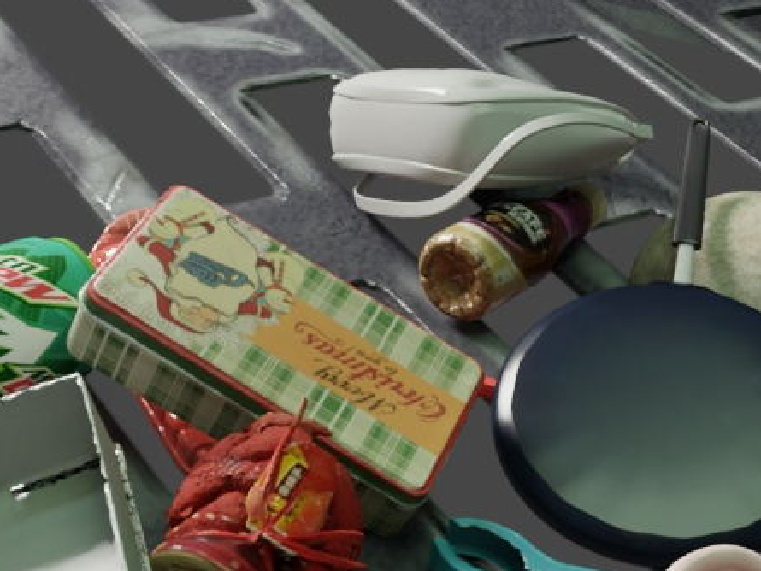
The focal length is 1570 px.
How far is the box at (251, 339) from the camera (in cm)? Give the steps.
Edges: (96, 260), (443, 463)
Real span ≈ 21.4 cm
Span in pixels = √((443 − 96)² + (463 − 260)²) = 402 px
Depth = focal length × real span / span in pixels = 1570 × 21.4 / 402 = 83.6 cm
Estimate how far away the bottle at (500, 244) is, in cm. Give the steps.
Edges: (425, 295), (599, 188)
Real span ≈ 13.4 cm
Span in pixels = √((599 − 425)² + (295 − 188)²) = 204 px
Depth = focal length × real span / span in pixels = 1570 × 13.4 / 204 = 103.1 cm
